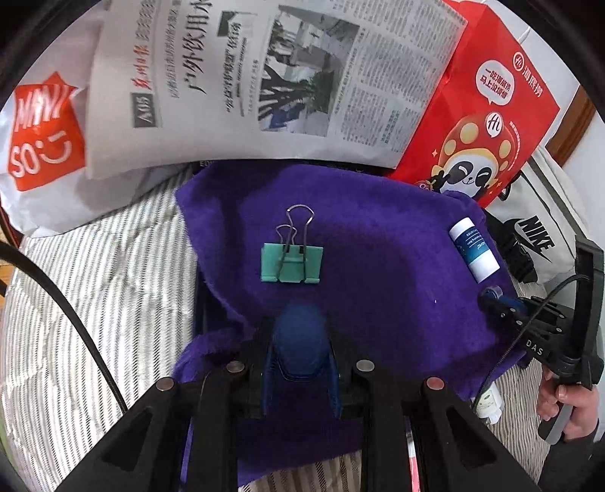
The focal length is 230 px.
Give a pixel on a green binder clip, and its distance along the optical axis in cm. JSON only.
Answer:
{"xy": [291, 264], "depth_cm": 15.9}

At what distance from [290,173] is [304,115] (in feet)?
0.170

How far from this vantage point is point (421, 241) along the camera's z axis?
0.226m

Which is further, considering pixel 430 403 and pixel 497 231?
pixel 497 231

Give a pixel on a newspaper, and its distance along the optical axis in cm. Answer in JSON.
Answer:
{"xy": [265, 76], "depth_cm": 12.0}

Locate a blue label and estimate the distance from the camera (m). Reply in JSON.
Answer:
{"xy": [473, 250], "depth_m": 0.212}

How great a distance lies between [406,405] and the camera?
2.49 inches

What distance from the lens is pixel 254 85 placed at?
0.400 ft

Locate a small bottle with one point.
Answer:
(488,401)

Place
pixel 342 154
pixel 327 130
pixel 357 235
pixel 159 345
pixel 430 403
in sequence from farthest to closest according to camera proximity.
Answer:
pixel 357 235 > pixel 342 154 > pixel 327 130 > pixel 159 345 > pixel 430 403

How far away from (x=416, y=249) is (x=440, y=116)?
0.142m

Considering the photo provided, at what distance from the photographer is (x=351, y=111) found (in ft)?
0.515

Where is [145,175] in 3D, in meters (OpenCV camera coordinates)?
(-0.136, -0.078, 0.163)

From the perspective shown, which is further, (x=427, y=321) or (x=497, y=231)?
(x=497, y=231)

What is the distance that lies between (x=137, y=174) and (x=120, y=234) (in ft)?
0.177

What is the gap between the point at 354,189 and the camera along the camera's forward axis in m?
0.207

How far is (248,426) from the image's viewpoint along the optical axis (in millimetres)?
111

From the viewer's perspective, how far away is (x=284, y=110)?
143mm

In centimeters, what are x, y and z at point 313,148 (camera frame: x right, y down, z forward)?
(1.2, -9.3, 17.2)

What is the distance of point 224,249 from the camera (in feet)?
0.463

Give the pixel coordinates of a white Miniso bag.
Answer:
[42,133]

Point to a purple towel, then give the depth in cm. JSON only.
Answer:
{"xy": [397, 273], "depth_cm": 19.4}

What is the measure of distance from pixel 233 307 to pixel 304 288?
0.191ft
